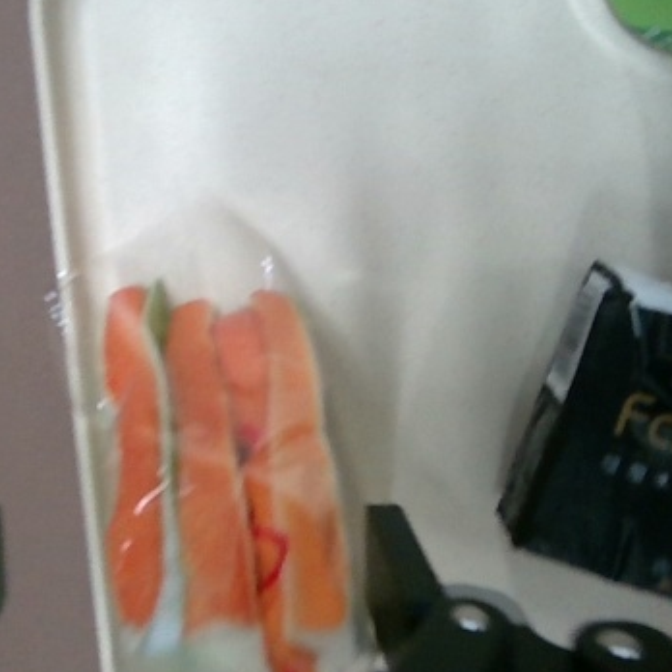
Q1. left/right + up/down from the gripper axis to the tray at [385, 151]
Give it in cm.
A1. right: 4.9 centimetres, up: 7.8 centimetres

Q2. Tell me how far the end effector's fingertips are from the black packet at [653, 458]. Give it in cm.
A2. about 10.8 centimetres

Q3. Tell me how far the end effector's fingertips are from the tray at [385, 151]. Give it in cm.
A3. about 10.7 centimetres

